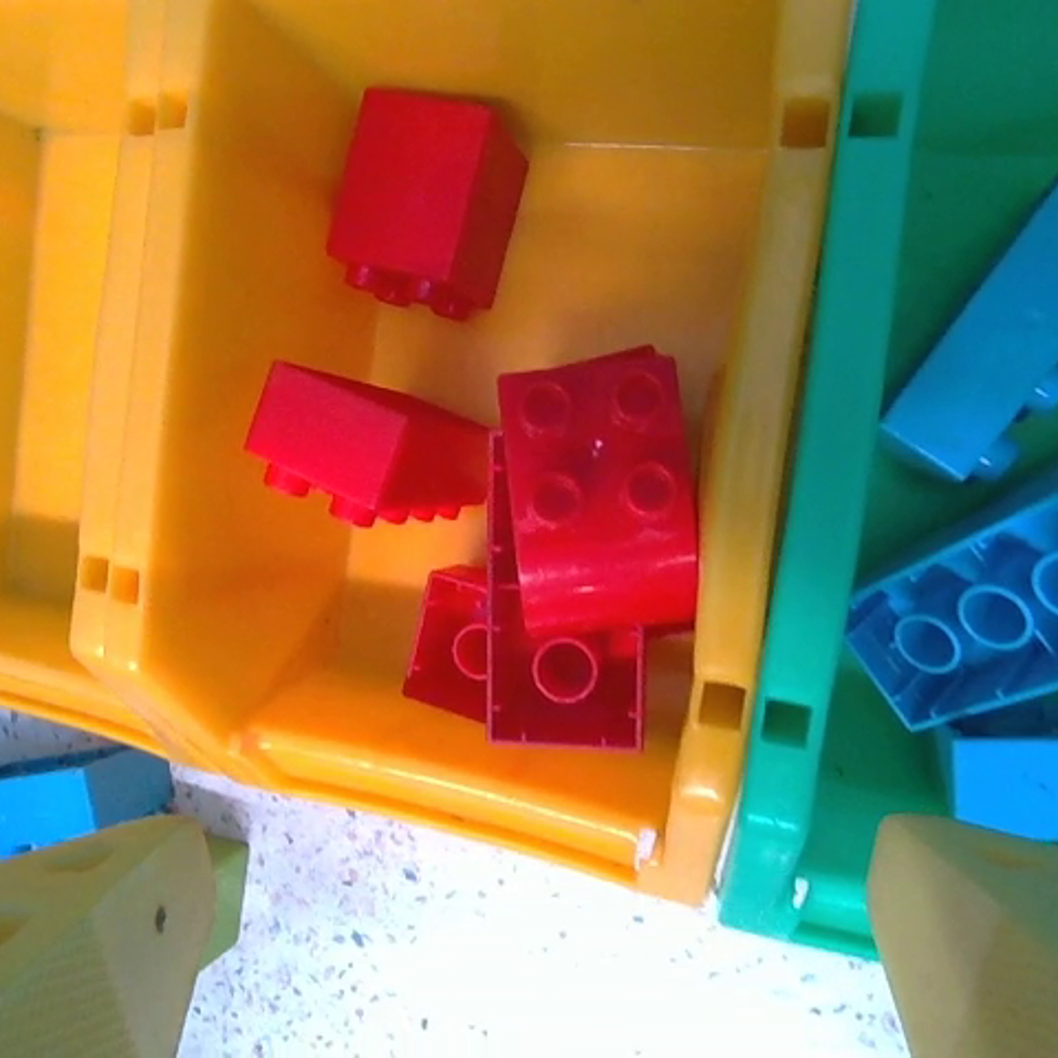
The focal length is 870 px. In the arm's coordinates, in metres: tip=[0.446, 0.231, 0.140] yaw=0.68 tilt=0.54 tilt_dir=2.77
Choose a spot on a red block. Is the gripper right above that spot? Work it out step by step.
Red block: pixel (437, 170)
Where the gripper would land: (654, 716)
Error right in the image ~ -0.047 m
Error up in the image ~ 0.117 m
Image right, in the arm's axes = (cos(yaw), sin(yaw)) = (cos(0.68), sin(0.68)) = (0.778, 0.629)
Image up, in the arm's axes = (-sin(yaw), cos(yaw)) = (-0.629, 0.778)
Move = error right * image right + error up * image up = -0.047 * (0.778, 0.629) + 0.117 * (-0.629, 0.778) = (-0.110, 0.061) m
New position = tip + move = (0.446, 0.231) + (-0.110, 0.061) = (0.336, 0.292) m
Distance to move = sqrt((-0.110)**2 + 0.061**2) = 0.126 m
Lined up (within 0.02 m)? 0.126 >= 0.02, so no
